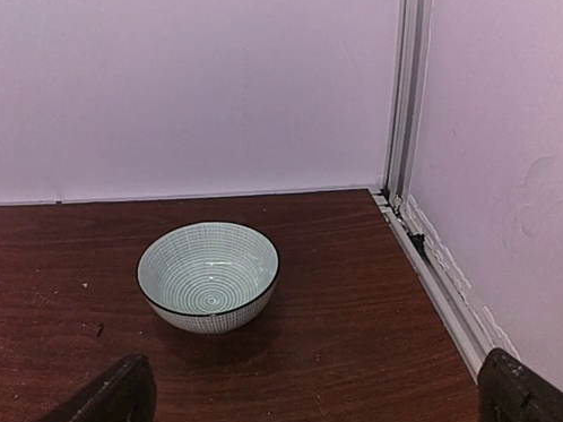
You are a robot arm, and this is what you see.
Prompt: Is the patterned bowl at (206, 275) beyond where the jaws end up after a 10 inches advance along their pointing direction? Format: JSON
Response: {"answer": false}

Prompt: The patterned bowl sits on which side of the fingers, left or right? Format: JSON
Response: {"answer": "left"}

